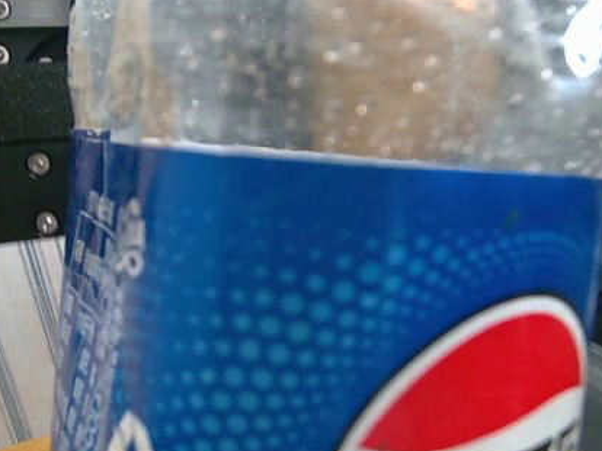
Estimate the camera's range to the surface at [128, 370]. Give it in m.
about 0.046 meters
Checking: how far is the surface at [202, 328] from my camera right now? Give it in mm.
about 43 millimeters
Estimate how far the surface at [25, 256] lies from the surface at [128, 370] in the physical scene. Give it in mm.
about 646 millimeters
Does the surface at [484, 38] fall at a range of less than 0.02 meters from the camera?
no
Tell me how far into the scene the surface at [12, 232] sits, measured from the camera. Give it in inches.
about 5.3 inches
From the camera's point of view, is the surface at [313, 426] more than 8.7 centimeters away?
no
